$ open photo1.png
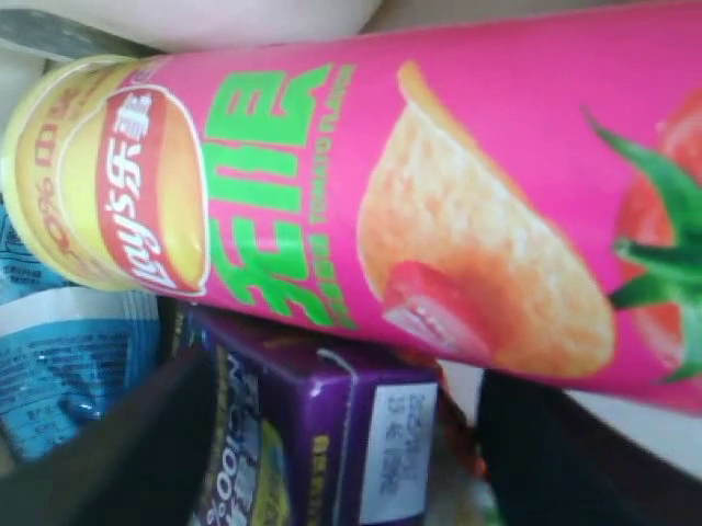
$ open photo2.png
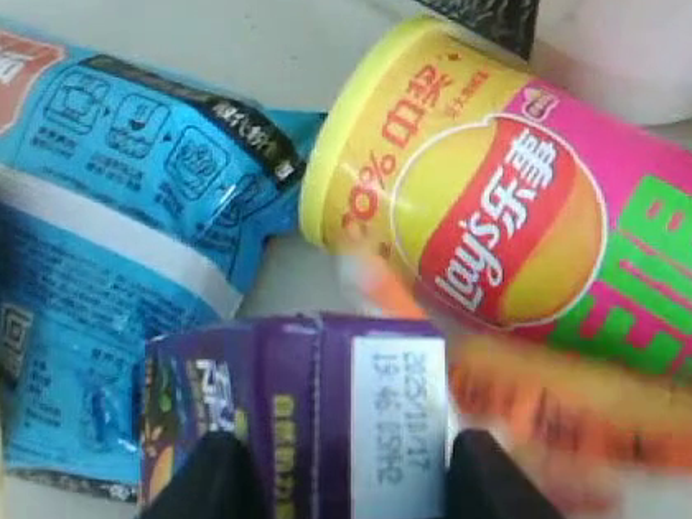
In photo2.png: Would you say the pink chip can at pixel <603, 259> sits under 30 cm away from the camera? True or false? true
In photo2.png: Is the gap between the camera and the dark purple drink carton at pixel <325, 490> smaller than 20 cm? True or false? true
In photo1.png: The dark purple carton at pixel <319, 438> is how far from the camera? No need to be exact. around 9 cm
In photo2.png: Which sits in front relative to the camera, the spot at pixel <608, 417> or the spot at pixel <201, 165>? the spot at pixel <608, 417>
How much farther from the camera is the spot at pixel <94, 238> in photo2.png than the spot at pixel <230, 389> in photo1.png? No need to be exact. 10 cm
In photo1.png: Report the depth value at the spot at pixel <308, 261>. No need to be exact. around 10 cm
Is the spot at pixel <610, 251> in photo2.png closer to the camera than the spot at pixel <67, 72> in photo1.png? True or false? false
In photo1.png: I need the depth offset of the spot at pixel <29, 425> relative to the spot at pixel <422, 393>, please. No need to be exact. around 6 cm
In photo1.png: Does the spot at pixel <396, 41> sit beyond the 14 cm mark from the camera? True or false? false
